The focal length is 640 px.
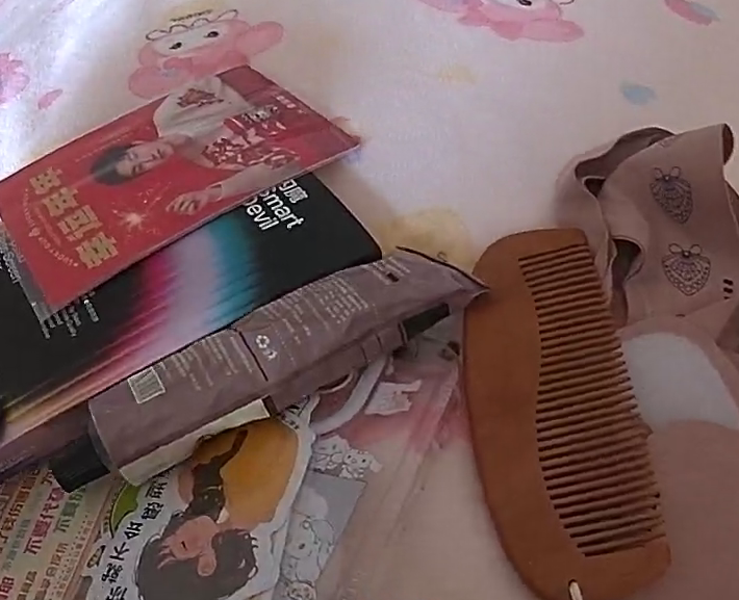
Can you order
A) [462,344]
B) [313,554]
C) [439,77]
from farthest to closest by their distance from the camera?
[439,77], [462,344], [313,554]

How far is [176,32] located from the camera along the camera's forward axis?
33.5cm

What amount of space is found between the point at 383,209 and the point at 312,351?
0.241 ft

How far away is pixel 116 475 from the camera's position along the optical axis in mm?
183

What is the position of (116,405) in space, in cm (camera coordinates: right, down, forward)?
(-7.6, 3.0, 18.1)

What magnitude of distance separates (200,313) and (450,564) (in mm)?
112

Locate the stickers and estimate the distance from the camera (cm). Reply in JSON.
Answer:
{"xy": [203, 567], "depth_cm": 15.4}

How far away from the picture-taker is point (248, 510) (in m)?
0.167

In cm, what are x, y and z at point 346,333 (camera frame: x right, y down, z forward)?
(-0.7, 1.0, 19.6)

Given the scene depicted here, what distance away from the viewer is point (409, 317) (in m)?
0.200

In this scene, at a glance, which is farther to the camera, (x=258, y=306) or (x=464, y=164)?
(x=464, y=164)

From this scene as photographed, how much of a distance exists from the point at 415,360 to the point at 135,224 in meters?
0.117

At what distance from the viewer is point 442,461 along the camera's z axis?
18.2 cm

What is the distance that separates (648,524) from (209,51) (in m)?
0.294

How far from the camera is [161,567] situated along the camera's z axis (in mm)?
157

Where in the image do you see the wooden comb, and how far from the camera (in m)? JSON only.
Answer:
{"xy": [567, 421], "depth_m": 0.174}

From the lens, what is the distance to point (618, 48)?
28.7 cm

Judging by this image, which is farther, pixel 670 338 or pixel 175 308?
pixel 175 308

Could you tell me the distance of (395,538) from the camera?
169 mm
